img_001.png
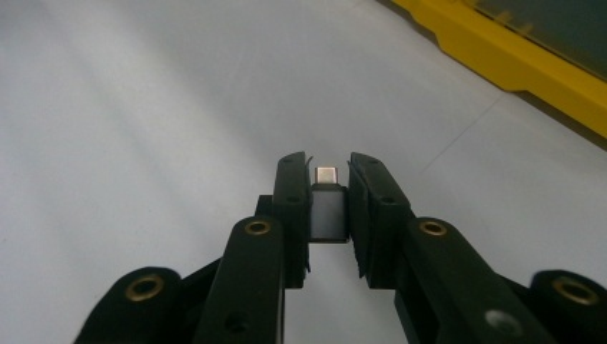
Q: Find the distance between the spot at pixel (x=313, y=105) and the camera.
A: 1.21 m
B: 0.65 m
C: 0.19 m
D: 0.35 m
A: C
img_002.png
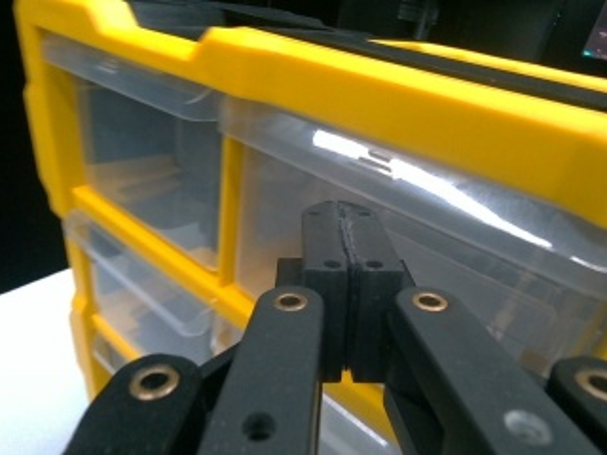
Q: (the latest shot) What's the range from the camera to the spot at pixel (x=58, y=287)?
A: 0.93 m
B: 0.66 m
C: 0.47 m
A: C
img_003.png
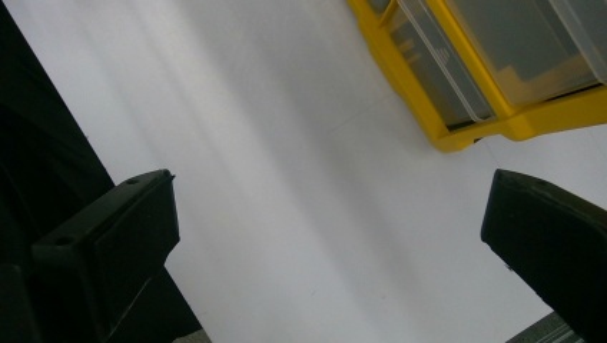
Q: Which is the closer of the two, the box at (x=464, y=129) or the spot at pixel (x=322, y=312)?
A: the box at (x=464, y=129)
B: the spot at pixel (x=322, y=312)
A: A
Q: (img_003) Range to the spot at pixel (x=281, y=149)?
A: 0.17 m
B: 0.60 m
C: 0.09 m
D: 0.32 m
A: D
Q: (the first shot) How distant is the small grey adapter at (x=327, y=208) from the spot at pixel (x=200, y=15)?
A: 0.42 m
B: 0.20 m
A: B
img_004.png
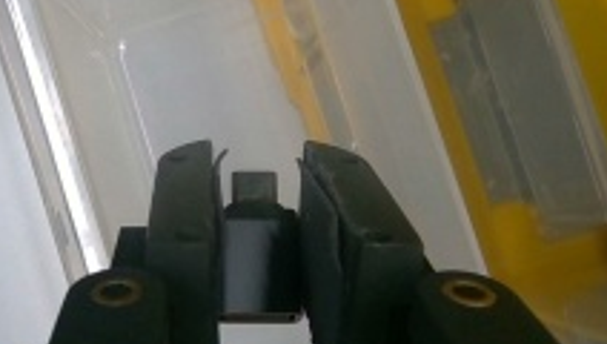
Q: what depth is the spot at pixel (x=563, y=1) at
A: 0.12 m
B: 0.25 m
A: A
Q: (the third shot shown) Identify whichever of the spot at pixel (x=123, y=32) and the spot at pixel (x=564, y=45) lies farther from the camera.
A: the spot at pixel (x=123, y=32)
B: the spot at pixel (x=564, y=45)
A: A
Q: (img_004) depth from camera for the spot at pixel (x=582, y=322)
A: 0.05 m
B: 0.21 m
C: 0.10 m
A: B
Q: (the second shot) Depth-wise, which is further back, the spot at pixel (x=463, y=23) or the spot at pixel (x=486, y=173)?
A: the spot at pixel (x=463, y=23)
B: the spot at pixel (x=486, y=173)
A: A
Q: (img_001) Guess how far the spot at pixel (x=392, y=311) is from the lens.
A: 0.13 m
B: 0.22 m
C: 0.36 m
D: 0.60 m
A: A
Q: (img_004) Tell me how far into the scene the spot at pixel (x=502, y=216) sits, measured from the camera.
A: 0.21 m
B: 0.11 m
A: A
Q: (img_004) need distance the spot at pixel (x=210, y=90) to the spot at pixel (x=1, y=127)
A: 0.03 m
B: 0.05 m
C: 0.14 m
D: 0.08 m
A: C
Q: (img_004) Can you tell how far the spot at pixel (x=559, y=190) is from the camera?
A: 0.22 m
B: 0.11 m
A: A
